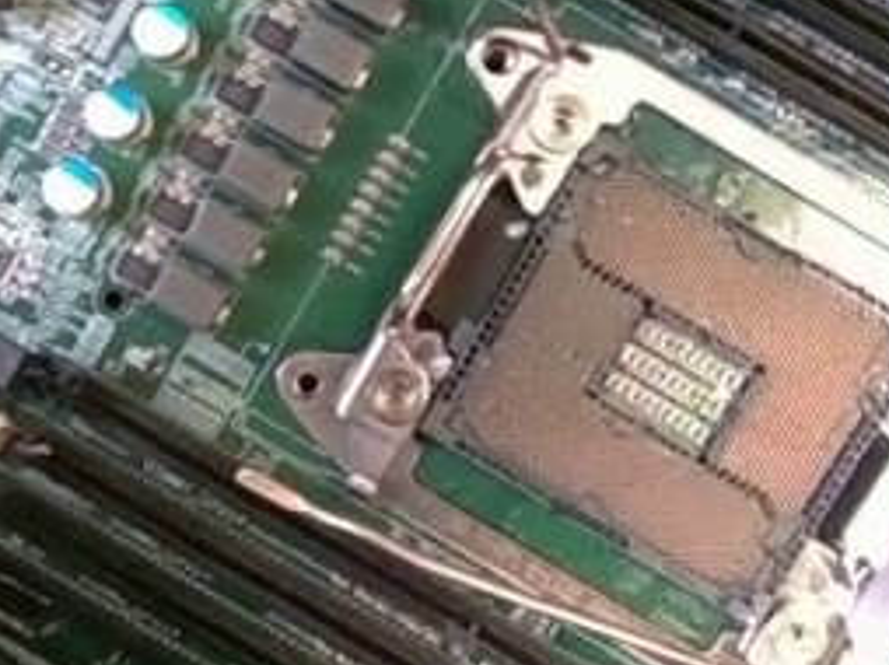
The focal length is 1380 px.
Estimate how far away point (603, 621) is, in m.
0.196
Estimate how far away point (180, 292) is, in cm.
20.6
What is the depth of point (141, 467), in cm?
21.3
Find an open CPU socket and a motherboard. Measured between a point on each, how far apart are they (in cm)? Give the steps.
Open CPU socket: at (670, 355), depth: about 20.7 cm
Motherboard: at (26, 68), depth: about 21.2 cm
Gap across the image: about 10.7 cm
Depth gap = 21.2 - 20.7 = 0.5 cm
Straight-line distance = sqrt(gap across the image^2 + depth gap^2) = sqrt(10.7^2 + 0.5^2) = 10.7 cm
